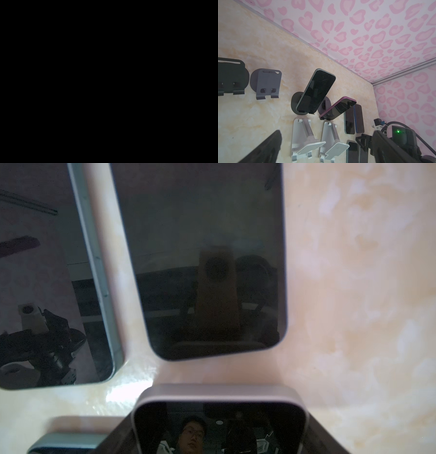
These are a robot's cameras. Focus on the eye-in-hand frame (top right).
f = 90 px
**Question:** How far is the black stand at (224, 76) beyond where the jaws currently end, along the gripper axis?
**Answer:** Approximately 13.6 cm.

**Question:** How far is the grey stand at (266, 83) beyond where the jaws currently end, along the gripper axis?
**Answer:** Approximately 18.2 cm.

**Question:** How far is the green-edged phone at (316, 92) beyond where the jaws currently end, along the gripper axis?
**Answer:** Approximately 17.7 cm.

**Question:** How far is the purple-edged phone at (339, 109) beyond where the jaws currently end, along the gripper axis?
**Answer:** Approximately 21.1 cm.

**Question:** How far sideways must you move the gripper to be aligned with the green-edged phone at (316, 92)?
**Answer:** Left: 2.9 cm.

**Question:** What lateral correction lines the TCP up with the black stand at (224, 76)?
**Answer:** Left: 22.7 cm.

